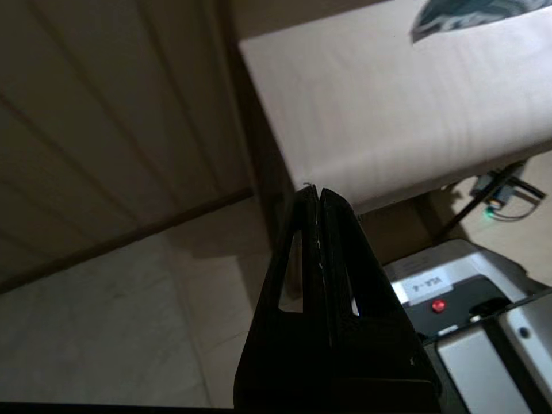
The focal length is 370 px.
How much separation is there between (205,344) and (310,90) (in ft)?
2.976

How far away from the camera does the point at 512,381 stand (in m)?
0.338

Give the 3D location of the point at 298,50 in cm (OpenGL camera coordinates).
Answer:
(2.4, 16.7, -40.2)

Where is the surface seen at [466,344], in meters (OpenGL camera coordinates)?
(0.185, -0.134, -0.356)

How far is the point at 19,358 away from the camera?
1.130 metres

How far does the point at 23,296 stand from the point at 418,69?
1262 millimetres

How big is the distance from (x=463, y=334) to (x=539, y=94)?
0.251 metres

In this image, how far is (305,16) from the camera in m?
0.419

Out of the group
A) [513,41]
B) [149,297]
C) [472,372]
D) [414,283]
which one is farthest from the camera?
[149,297]

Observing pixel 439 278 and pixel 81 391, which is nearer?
pixel 439 278

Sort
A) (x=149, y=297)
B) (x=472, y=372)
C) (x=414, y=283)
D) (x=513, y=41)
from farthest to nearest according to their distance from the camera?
(x=149, y=297), (x=414, y=283), (x=513, y=41), (x=472, y=372)

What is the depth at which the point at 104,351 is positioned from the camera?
43.73 inches

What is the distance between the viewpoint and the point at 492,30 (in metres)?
0.394

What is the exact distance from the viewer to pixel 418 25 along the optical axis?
0.403 metres

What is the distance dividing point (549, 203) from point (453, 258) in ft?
1.671

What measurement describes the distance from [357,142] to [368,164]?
0.025 m

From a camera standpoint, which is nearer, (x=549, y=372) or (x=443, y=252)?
(x=549, y=372)

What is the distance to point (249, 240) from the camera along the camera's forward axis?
1180mm

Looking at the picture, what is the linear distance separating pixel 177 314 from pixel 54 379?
402 millimetres

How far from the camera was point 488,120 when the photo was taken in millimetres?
354

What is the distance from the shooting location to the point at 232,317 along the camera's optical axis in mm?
1108

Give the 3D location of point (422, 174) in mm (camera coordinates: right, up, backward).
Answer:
(140, 31, -355)

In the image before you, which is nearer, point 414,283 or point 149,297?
point 414,283
